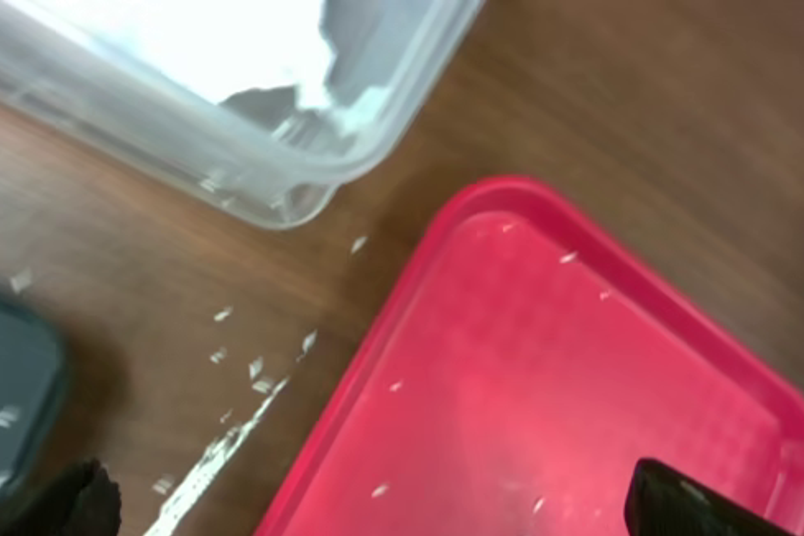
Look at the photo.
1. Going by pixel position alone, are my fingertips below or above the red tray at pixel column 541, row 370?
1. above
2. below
2
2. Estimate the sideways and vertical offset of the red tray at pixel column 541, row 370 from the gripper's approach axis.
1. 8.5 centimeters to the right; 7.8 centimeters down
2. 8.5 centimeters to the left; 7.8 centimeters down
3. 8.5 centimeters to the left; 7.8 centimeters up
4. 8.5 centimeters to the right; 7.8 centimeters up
1
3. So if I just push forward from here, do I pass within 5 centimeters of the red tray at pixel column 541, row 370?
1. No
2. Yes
1
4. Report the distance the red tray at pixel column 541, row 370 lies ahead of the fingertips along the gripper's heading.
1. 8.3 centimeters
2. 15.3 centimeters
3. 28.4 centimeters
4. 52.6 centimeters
2
